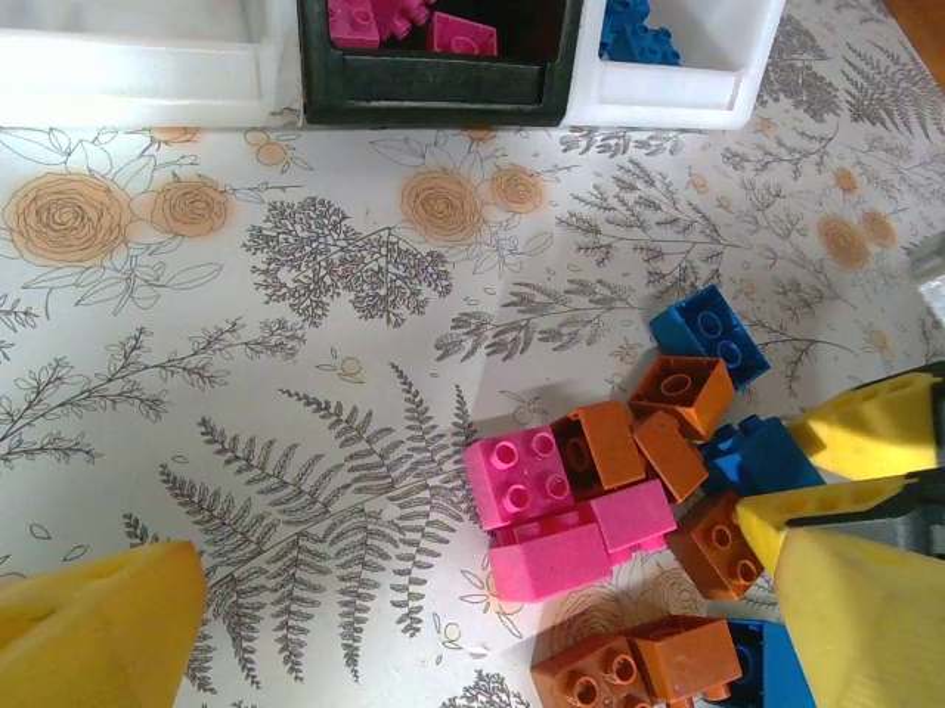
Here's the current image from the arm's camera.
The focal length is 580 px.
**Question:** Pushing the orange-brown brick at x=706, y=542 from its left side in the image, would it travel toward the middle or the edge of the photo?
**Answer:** the edge

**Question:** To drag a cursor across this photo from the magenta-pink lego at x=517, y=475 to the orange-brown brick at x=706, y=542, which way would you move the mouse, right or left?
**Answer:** right

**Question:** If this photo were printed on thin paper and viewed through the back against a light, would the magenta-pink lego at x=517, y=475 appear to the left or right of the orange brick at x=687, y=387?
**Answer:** right

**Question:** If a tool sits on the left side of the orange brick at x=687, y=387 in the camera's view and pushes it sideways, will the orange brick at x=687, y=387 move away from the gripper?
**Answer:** yes

